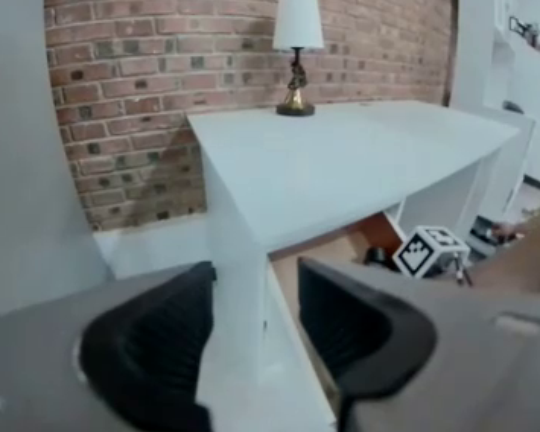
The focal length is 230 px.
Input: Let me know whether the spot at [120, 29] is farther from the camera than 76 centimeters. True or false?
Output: false
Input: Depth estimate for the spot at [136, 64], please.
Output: 48.4 centimeters
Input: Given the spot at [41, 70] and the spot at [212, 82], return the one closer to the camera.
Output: the spot at [41, 70]
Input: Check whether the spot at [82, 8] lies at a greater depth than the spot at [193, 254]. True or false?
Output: false
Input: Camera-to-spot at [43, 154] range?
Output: 36.6 centimeters
